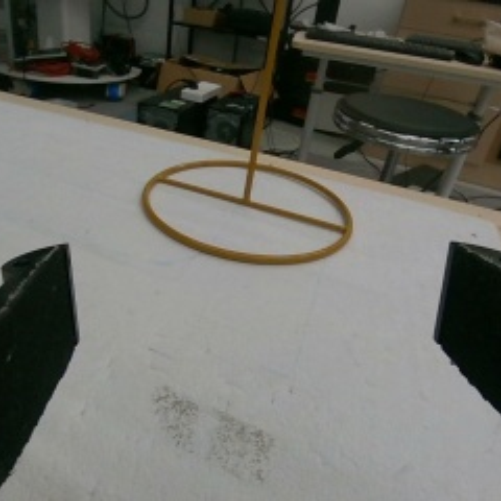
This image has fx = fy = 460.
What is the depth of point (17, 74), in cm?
250.9
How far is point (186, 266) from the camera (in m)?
0.272
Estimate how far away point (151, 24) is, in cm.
312.4
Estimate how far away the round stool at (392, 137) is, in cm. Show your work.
Physical size ~ 27.1 cm
Edge pixels: (336, 123), (463, 155)
Size in the image = sqrt((463 - 336)**2 + (155 - 123)**2) = 131 px
Distance = focal length * physical size / size in the image = 460 * 27.1 / 131 = 95.2 cm
